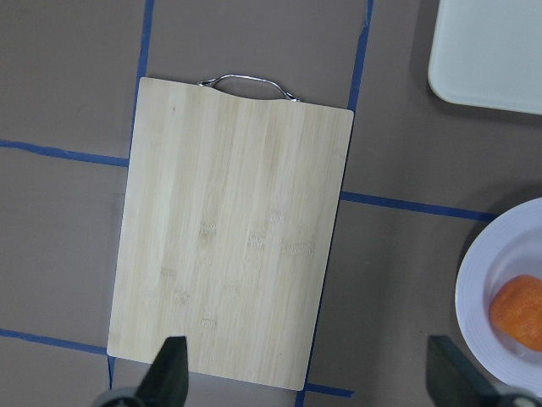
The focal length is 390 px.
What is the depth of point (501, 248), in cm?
42.6
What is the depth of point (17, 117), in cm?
46.3
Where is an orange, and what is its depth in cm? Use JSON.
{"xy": [517, 305], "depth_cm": 42.5}
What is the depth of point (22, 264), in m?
0.484
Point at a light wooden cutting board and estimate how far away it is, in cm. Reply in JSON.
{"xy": [235, 177], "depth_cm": 45.0}
